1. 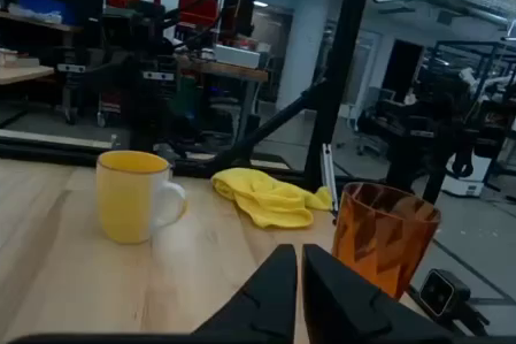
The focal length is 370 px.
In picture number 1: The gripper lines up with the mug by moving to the left.
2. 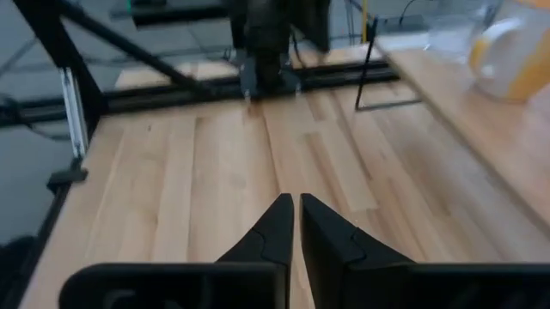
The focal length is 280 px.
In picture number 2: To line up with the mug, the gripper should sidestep right.
